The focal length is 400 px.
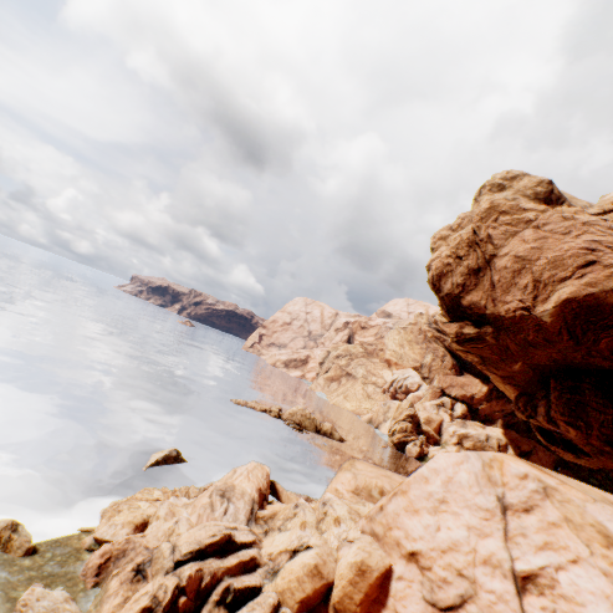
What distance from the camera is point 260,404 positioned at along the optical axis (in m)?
57.5

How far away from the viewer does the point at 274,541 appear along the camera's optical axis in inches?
545

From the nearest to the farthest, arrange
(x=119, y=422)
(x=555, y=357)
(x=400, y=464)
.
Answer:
(x=119, y=422) → (x=555, y=357) → (x=400, y=464)

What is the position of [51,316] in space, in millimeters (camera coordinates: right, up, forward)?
(-44578, -1869, 66117)

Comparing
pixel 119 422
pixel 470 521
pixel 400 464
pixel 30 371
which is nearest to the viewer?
pixel 470 521

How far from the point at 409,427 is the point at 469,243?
118 feet

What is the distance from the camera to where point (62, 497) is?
19.3m

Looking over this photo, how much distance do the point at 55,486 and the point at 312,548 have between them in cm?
1557

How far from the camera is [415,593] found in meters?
11.3

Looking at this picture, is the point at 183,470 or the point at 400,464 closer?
the point at 183,470

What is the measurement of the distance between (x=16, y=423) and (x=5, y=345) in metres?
20.6

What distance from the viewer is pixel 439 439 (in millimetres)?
70302

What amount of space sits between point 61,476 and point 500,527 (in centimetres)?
2187

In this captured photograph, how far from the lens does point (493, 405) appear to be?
249 ft

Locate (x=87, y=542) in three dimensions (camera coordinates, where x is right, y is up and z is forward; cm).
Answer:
(-939, -1014, 1594)

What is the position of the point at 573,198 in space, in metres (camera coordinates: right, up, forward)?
(33.51, 13.47, 53.70)

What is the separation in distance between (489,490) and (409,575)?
3.38 metres

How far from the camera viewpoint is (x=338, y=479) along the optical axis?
16.8 meters

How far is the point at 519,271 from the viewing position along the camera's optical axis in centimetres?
3761

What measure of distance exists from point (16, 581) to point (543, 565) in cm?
1682

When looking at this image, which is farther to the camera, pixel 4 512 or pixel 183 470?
pixel 183 470

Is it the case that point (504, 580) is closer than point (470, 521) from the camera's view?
Yes

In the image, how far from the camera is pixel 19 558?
46.8 feet
